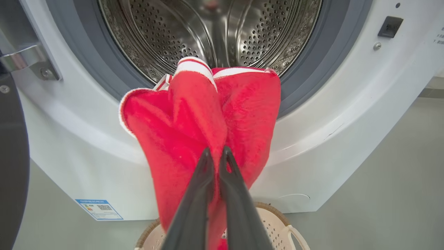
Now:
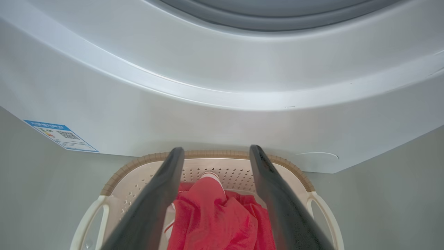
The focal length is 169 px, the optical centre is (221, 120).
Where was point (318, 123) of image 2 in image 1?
[278, 174]
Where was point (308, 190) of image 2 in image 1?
[285, 224]
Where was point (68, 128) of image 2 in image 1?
[107, 202]
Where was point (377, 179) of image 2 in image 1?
[358, 211]
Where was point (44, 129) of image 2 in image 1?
[88, 204]
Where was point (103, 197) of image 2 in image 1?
[137, 248]
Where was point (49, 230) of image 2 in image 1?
out of view
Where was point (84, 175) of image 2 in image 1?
[109, 242]
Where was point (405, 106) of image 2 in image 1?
[325, 155]
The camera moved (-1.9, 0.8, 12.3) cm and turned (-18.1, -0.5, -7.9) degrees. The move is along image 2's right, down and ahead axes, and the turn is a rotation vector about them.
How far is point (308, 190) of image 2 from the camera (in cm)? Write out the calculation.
In image 1: (285, 224)
Lens distortion: small
With the camera's turn undone = (285, 224) rotated by (18.1, 0.5, 7.9) degrees = (269, 167)
Shift in x = 269 - 308 = -39 px
Pixels from centre = 269 - 221 = 48 px
Depth = (focal length * move right - pixels from centre * move ahead) / shift = (169 * (-1.9) - 48 * 12.3) / (-39) = (-321.1 - 590.4) / (-39) = -911.5 / (-39) = 23.4 cm
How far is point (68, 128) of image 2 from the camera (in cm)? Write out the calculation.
In image 1: (107, 202)
Lens distortion: too large to triangulate
Estimated depth ≈ 22.6 cm
